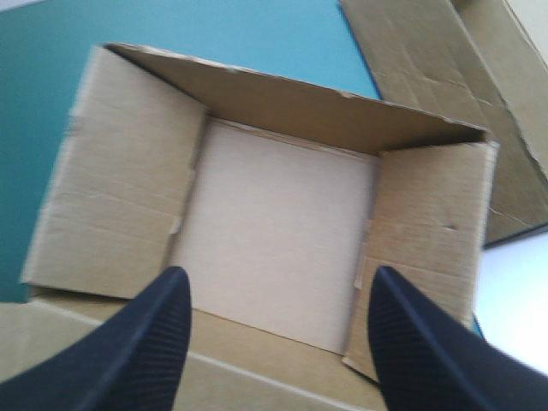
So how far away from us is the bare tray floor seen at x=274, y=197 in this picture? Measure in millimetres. 382mm.
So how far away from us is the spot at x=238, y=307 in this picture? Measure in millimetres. 360mm.
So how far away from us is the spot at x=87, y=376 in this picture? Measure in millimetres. 68mm.
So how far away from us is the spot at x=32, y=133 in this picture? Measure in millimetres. 408mm.
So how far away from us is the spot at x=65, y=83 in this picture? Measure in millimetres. 420mm.
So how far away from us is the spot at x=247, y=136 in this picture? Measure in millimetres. 397mm.
